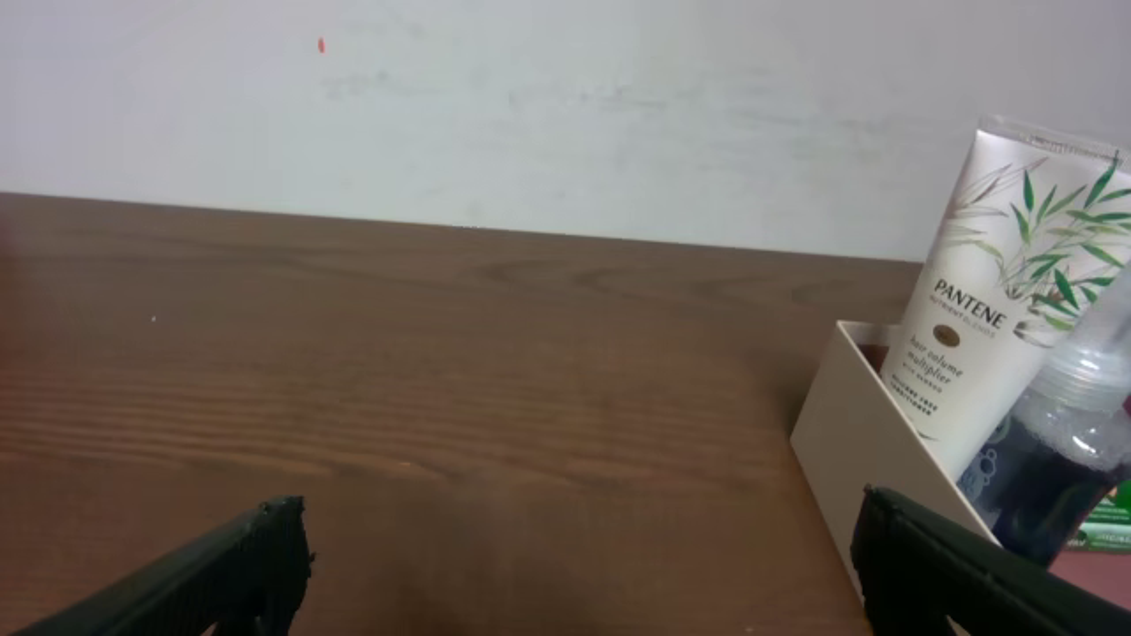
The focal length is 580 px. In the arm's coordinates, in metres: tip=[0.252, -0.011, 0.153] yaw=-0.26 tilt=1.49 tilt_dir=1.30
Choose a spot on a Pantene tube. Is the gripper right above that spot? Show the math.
Pantene tube: pixel (1031, 253)
Going straight down, the gripper lands: below the picture
Gap right in the picture: about 0.177 m
Gap up in the picture: about 0.135 m
Picture right, in the arm's axes = (cos(yaw), sin(yaw)) = (cos(-0.26), sin(-0.26)) = (0.966, -0.257)
Picture up, in the arm's axes = (-sin(yaw), cos(yaw)) = (0.257, 0.966)
Move = gap right * picture right + gap up * picture up = 0.177 * (0.966, -0.257) + 0.135 * (0.257, 0.966) = (0.206, 0.085) m
Goal = tip + move = (0.252, -0.011) + (0.206, 0.085) = (0.458, 0.074) m
Distance to move = sqrt(0.206^2 + 0.085^2) = 0.223 m
Lined up (within 0.02 m)? 0.223 >= 0.02, so no
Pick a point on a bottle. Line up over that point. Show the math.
Bottle: pixel (1050, 461)
Going straight down, the gripper lands: below the picture
Gap right in the picture: about 0.215 m
Gap up in the picture: about 0.112 m
Picture right, in the arm's axes = (cos(yaw), sin(yaw)) = (cos(-0.26), sin(-0.26)) = (0.966, -0.257)
Picture up, in the arm's axes = (-sin(yaw), cos(yaw)) = (0.257, 0.966)
Move = gap right * picture right + gap up * picture up = 0.215 * (0.966, -0.257) + 0.112 * (0.257, 0.966) = (0.236, 0.053) m
Goal = tip + move = (0.252, -0.011) + (0.236, 0.053) = (0.488, 0.042) m
Distance to move = sqrt(0.236^2 + 0.053^2) = 0.242 m
Already lined up (within 0.02 m)? 0.242 >= 0.02, so no
